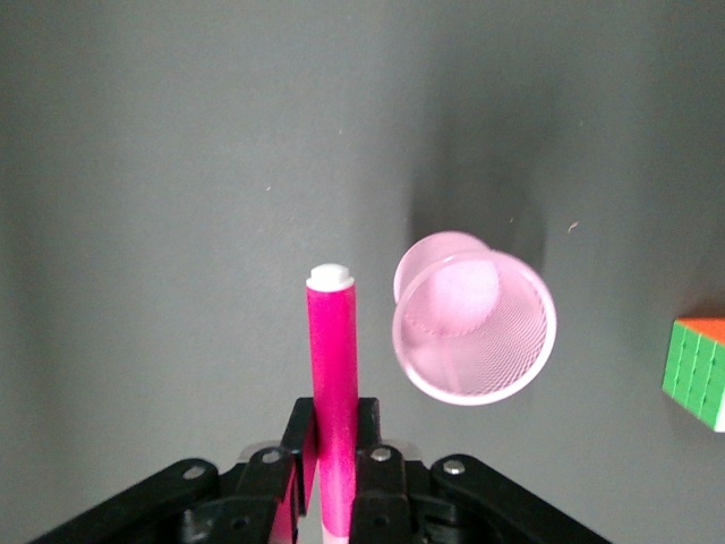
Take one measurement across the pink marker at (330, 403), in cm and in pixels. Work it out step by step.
Real size ≈ 1.4 cm
Opposite edges: (314, 404), (357, 403)
Size in pixels = sqrt((357 - 314)^2 + (404 - 403)^2) = 43 px
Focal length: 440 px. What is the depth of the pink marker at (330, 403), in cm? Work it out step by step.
Depth = focal length * real size / size in pixels = 440 * 1.4 / 43 = 14.3 cm
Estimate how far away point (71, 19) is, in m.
0.29
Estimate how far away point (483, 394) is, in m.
0.23
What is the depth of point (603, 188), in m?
0.31
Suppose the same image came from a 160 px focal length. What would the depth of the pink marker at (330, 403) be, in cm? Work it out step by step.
Depth = focal length * real size / size in pixels = 160 * 1.4 / 43 = 5.2 cm
